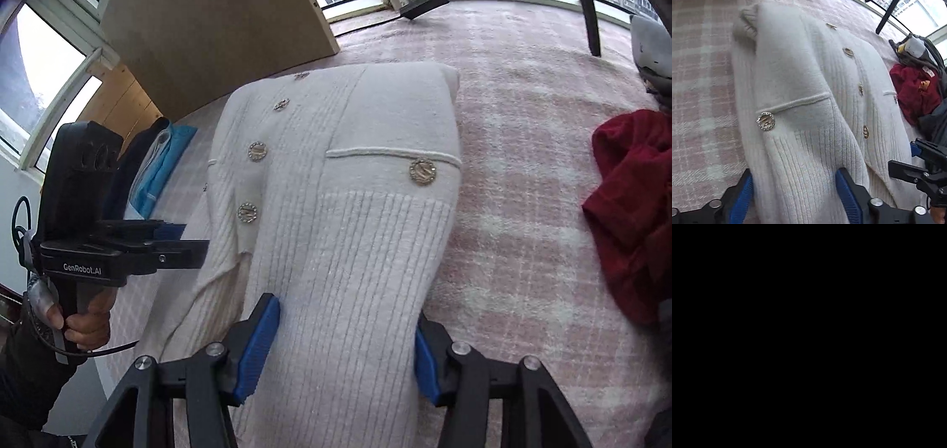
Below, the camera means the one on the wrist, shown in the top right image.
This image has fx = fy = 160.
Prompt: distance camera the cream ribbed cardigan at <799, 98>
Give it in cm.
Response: 10.7 cm

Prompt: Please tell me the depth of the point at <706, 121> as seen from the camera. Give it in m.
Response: 0.115 m

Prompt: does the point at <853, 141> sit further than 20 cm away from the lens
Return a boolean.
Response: False

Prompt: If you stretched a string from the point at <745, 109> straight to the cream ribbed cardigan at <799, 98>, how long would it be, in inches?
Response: 2.1 in

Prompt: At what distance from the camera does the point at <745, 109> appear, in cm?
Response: 13.1 cm

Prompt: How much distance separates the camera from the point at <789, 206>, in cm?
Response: 8.7 cm

